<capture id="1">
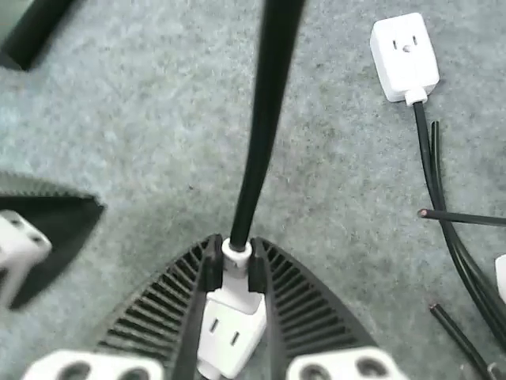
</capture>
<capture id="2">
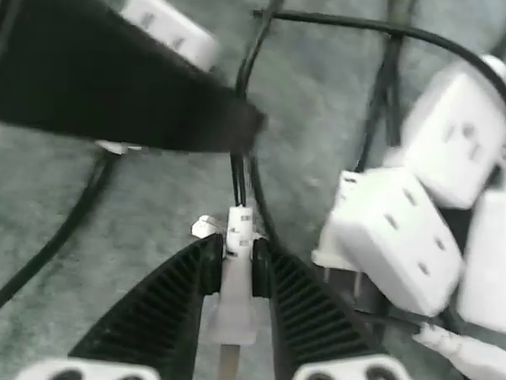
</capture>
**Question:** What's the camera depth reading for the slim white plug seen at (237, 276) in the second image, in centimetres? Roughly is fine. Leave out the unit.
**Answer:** 12

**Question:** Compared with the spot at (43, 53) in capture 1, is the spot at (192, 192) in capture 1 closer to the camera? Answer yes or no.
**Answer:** Yes.

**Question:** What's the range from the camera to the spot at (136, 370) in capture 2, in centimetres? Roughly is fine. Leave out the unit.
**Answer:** 7

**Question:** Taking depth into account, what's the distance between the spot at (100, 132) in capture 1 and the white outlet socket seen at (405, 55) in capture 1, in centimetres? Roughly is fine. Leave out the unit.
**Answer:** 21

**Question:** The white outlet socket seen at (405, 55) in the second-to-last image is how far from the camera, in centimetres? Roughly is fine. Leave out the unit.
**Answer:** 22

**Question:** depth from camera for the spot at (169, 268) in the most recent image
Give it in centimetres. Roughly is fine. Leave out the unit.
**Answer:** 11

